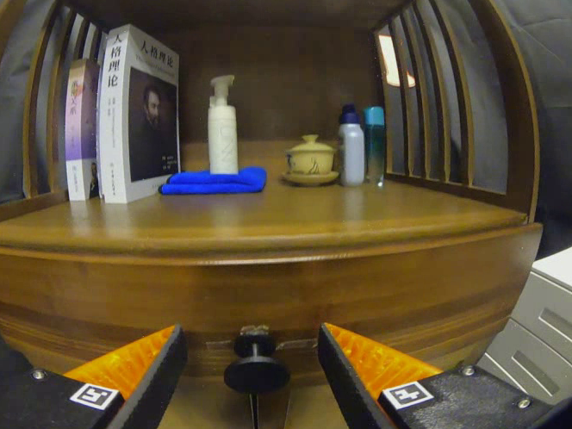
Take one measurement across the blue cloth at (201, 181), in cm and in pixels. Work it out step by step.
Actual size ≈ 13.3 cm
Opposite edges: (166, 183), (265, 179)
Size in pixels = √((265 - 166)² + (183 - 179)²) = 99 px
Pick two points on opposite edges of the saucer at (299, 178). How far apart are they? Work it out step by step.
Actual size ≈ 7.7 cm
Opposite edges: (283, 179), (336, 178)
Size in pixels = √((336 - 283)² + (179 - 178)²) = 53 px
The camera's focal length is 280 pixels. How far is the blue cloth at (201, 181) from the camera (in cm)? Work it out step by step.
Distance = focal length × actual size / size in pixels = 280 × 13.3 / 99 = 37.6 cm
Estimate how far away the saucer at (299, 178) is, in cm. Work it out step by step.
Distance = focal length × actual size / size in pixels = 280 × 7.7 / 53 = 40.7 cm
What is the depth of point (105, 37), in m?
0.405
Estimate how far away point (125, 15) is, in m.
0.344
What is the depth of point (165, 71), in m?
0.380
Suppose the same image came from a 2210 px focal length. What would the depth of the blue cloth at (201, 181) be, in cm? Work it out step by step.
Distance = focal length × actual size / size in pixels = 2210 × 13.3 / 99 = 296.9 cm
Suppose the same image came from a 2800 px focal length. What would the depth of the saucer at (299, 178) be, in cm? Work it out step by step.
Distance = focal length × actual size / size in pixels = 2800 × 7.7 / 53 = 406.8 cm
